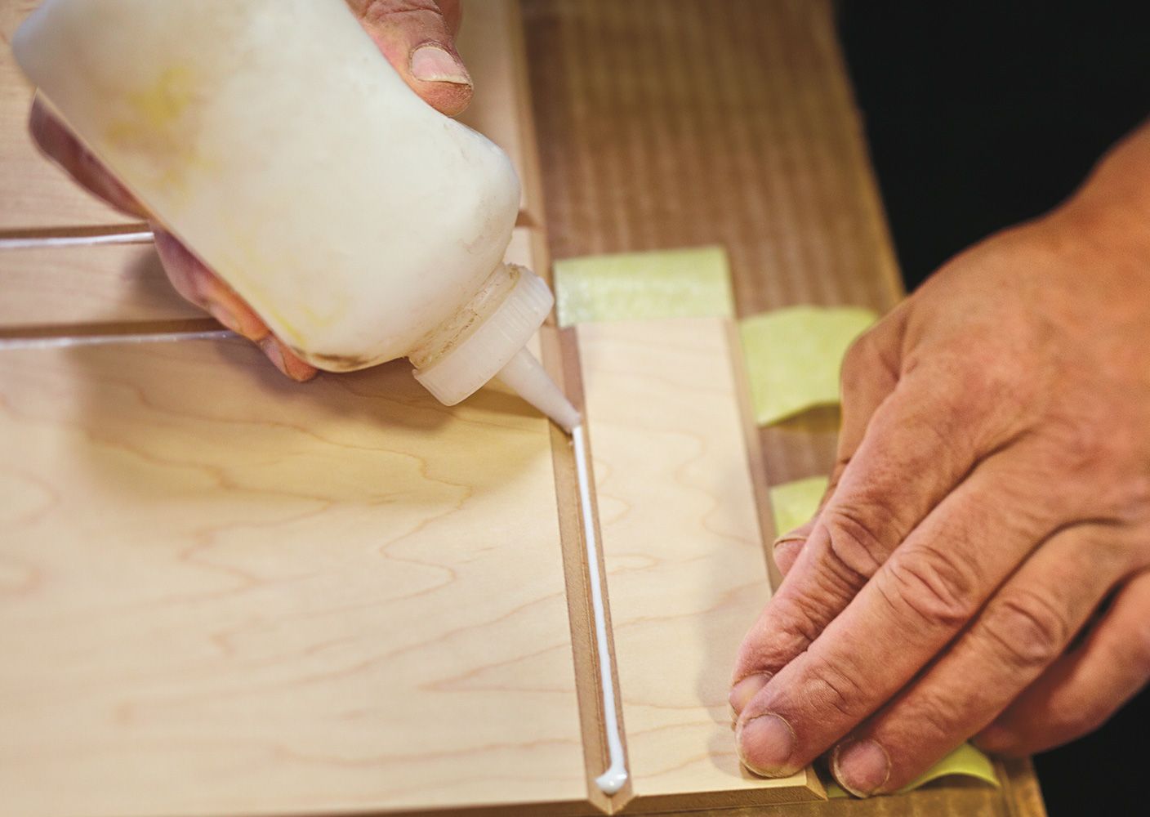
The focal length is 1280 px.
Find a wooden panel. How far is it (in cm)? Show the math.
Position in the image: (676, 552)
Endpoints: (656, 321), (701, 805)
Size in the image = sqrt((701 - 656)^2 + (805 - 321)^2) = 486 px
True size: about 11.5 cm
Depth = focal length * true size / size in the image = 1280 * 11.5 / 486 = 30.3 cm
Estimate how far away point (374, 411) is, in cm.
29.9
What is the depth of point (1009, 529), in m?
0.295
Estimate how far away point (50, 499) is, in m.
0.282
